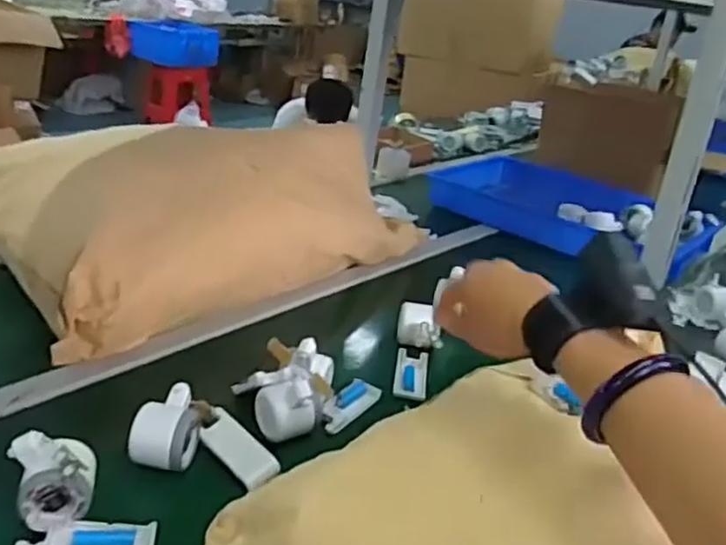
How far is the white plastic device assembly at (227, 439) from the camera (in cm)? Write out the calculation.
Edges: (129, 431), (280, 467)
Real span ≈ 15.5 cm
Apparent span = √((280 − 129)² + (467 − 431)²) = 155 px
Focal length ≈ 680 px
Distance from the camera = focal length × real span / apparent span = 680 × 15.5 / 155 = 68.0 cm
